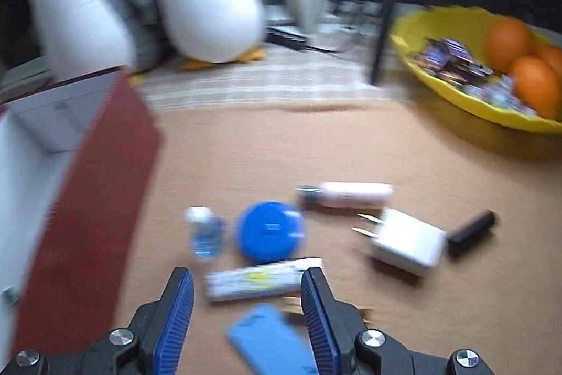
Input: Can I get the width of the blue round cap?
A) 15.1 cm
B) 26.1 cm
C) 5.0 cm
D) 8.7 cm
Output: C) 5.0 cm
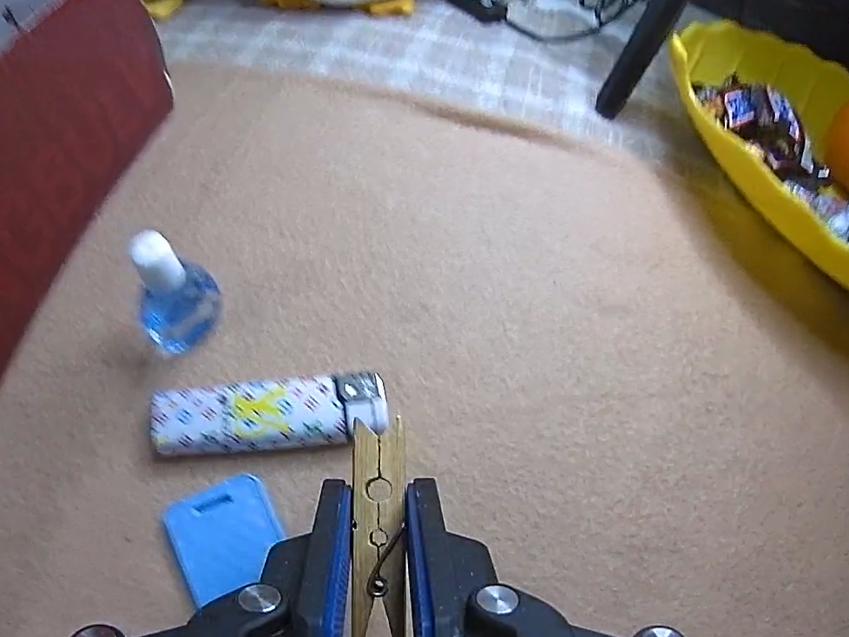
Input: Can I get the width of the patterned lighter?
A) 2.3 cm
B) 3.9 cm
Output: A) 2.3 cm
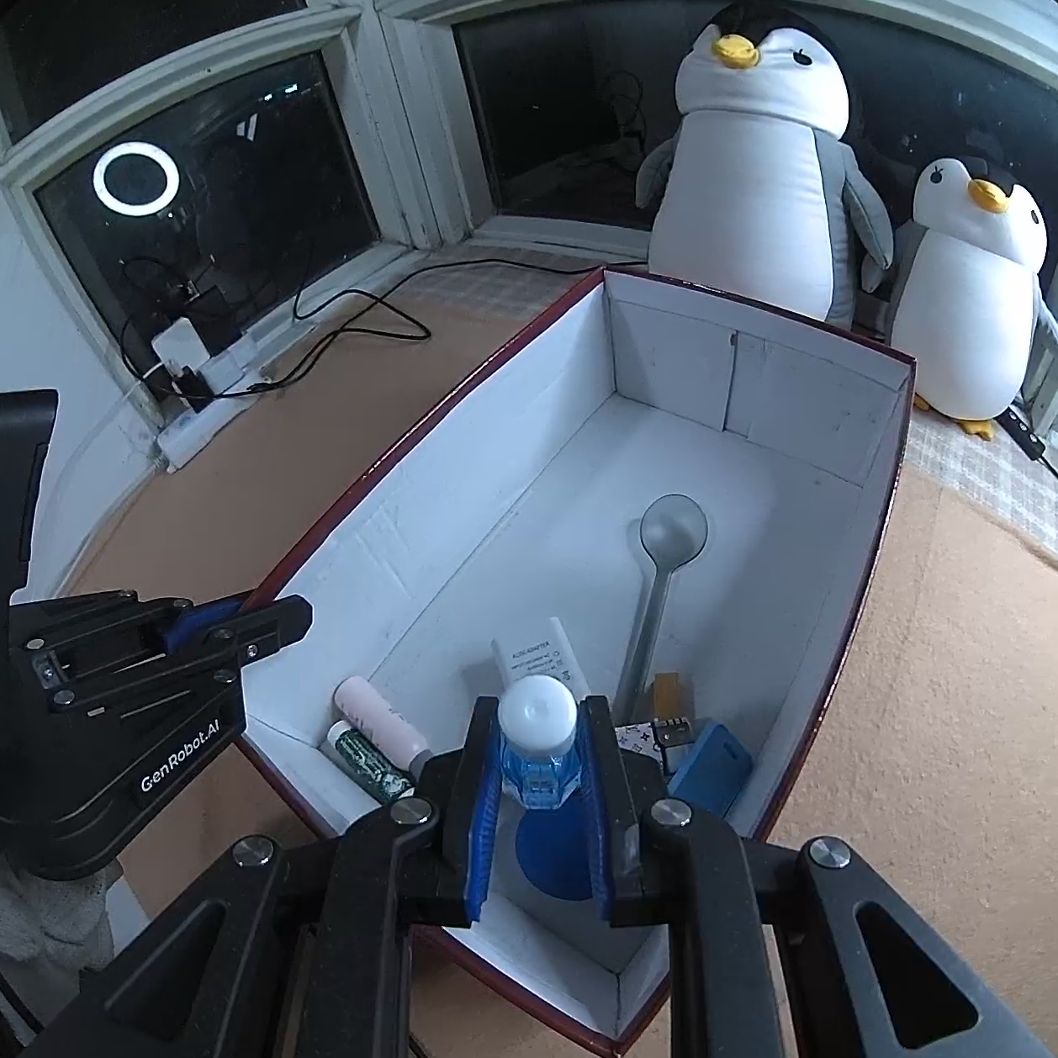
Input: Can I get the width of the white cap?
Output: 1.5 cm
